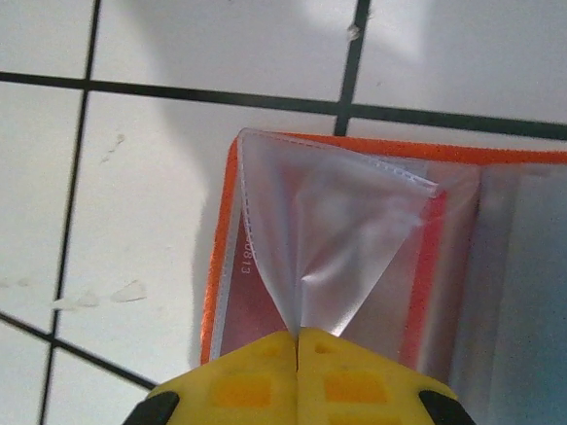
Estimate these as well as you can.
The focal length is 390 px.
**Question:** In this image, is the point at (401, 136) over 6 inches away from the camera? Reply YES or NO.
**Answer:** NO

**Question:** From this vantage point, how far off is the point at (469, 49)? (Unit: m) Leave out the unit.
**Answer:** 0.093

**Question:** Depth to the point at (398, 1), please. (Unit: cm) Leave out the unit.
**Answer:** 9.9

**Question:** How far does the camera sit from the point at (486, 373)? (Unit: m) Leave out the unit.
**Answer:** 0.091

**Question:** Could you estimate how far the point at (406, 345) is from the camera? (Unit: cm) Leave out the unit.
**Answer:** 9.8

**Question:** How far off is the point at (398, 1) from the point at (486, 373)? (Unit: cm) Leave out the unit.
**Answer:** 9.6

